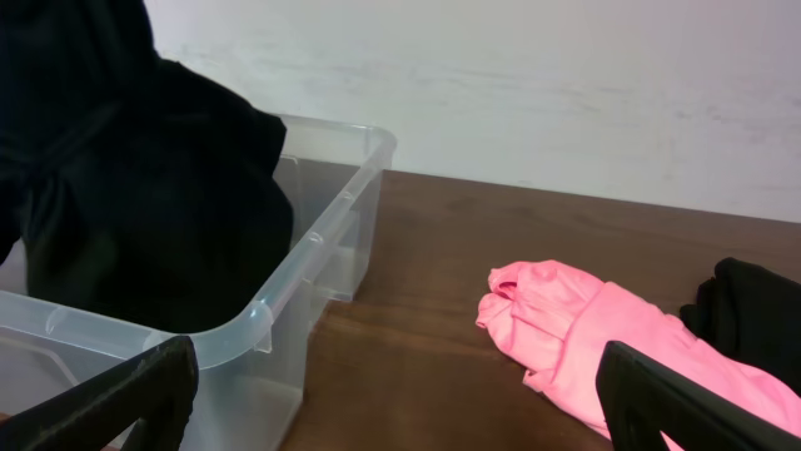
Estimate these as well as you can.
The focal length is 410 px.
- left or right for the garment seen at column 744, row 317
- right
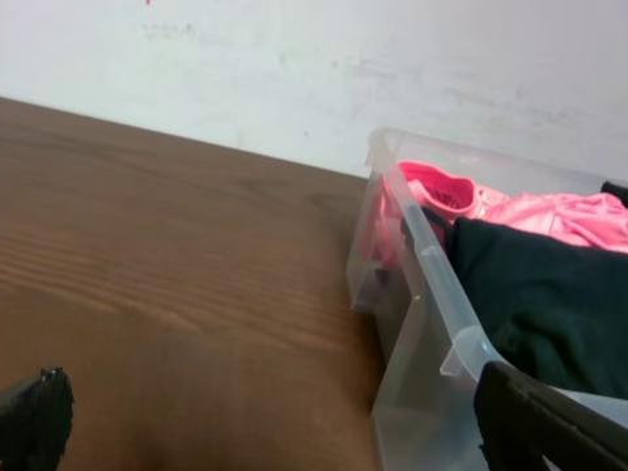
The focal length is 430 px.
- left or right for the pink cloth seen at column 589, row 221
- right
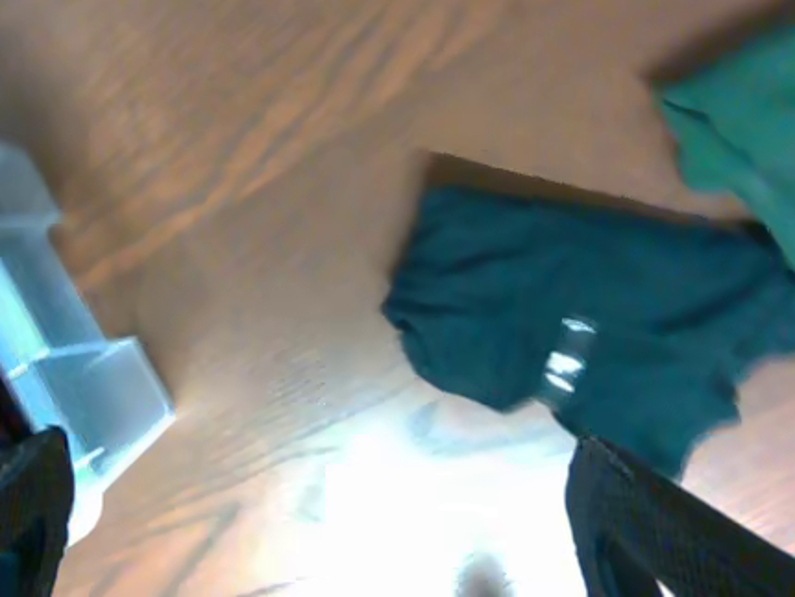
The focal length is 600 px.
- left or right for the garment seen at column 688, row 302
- right
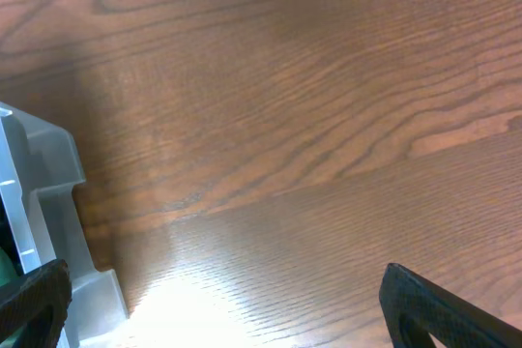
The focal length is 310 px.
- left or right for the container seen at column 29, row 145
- left
